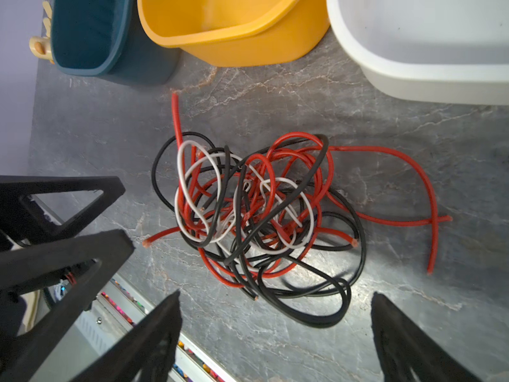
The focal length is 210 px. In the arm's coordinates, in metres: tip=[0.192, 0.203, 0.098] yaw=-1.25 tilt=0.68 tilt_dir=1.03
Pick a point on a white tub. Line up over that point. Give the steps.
White tub: at (489, 52)
Going straight down, the gripper lands at: (323, 253)
Offset right in the picture ≈ 0.101 m
Offset up in the picture ≈ 0.122 m
Picture right, in the arm's axes = (cos(yaw), sin(yaw)) = (cos(-1.25), sin(-1.25)) = (0.315, -0.949)
Picture up, in the arm's axes = (-sin(yaw), cos(yaw)) = (0.949, 0.315)
Move = offset right · picture right + offset up · picture up = 0.101 · (0.315, -0.949) + 0.122 · (0.949, 0.315) = (0.148, -0.057) m
Goal = tip + move = (0.192, 0.203) + (0.148, -0.057) = (0.340, 0.146) m
Length of the move = √(0.148² + (-0.057)²) = 0.159 m
Lined up before moving (within 0.02 m)? 0.159 ≥ 0.02, so no
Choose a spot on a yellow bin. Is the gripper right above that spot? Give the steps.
Yellow bin: at (230, 32)
Going straight down, the gripper lands at: (323, 253)
Offset right in the picture ≈ -0.038 m
Offset up in the picture ≈ 0.139 m
Picture right, in the arm's axes = (cos(yaw), sin(yaw)) = (cos(-1.25), sin(-1.25)) = (0.315, -0.949)
Picture up, in the arm's axes = (-sin(yaw), cos(yaw)) = (0.949, 0.315)
Move = offset right · picture right + offset up · picture up = -0.038 · (0.315, -0.949) + 0.139 · (0.949, 0.315) = (0.120, 0.080) m
Goal = tip + move = (0.192, 0.203) + (0.120, 0.080) = (0.312, 0.283) m
Length of the move = √(0.120² + 0.080²) = 0.144 m
Lined up (within 0.02 m)? 0.144 ≥ 0.02, so no
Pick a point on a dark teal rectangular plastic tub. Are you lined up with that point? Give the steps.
Dark teal rectangular plastic tub: at (101, 43)
Going straight down, the gripper lands at: (323, 253)
Offset right in the picture ≈ -0.296 m
Offset up in the picture ≈ 0.236 m
Picture right, in the arm's axes = (cos(yaw), sin(yaw)) = (cos(-1.25), sin(-1.25)) = (0.315, -0.949)
Picture up, in the arm's axes = (-sin(yaw), cos(yaw)) = (0.949, 0.315)
Move = offset right · picture right + offset up · picture up = -0.296 · (0.315, -0.949) + 0.236 · (0.949, 0.315) = (0.131, 0.355) m
Goal = tip + move = (0.192, 0.203) + (0.131, 0.355) = (0.323, 0.558) m
Length of the move = √(0.131² + 0.355²) = 0.378 m
Lined up (within 0.02 m)? 0.378 ≥ 0.02, so no
